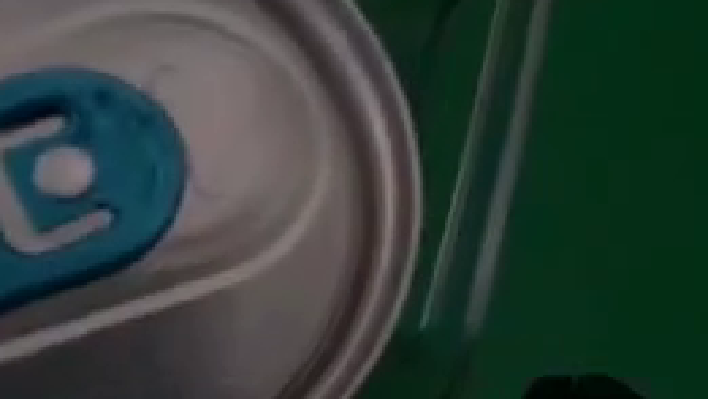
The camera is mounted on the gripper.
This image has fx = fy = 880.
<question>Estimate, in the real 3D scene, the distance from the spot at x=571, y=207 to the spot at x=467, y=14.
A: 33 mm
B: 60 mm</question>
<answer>B</answer>
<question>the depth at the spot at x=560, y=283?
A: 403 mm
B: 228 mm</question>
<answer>B</answer>
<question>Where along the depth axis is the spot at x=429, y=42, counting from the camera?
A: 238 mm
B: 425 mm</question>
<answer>A</answer>
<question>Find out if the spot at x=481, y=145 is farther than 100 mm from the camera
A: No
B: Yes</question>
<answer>B</answer>
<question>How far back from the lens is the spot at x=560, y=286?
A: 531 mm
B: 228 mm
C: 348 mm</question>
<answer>B</answer>
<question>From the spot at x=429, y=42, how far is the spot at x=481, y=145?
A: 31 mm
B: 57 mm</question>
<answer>A</answer>
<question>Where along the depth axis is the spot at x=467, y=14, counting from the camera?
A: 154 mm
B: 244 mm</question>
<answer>B</answer>
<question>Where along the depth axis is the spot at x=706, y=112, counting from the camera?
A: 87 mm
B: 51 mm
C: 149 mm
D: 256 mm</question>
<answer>D</answer>
